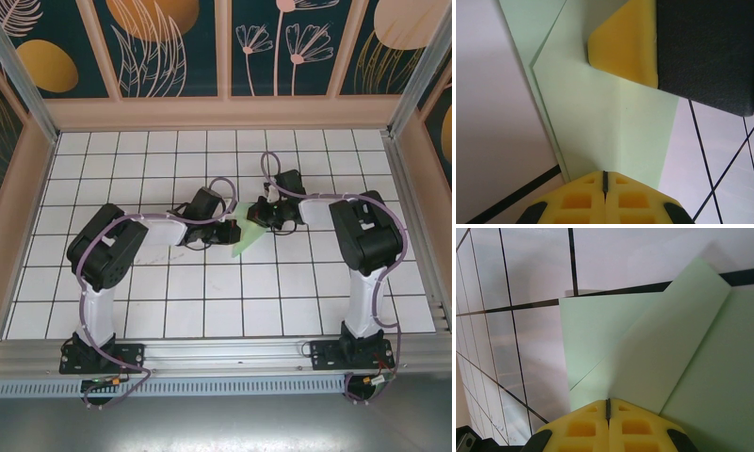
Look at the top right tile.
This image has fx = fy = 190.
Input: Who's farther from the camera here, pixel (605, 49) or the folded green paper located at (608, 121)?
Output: The folded green paper located at (608, 121) is further.
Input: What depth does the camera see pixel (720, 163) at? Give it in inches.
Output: Somewhere near 7.1 inches.
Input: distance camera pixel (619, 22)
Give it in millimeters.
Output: I'd say 72 millimeters.
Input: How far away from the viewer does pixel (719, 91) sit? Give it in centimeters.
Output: Maybe 6.3 centimeters.
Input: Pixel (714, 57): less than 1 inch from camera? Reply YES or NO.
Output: NO
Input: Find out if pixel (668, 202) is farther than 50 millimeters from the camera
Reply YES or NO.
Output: YES
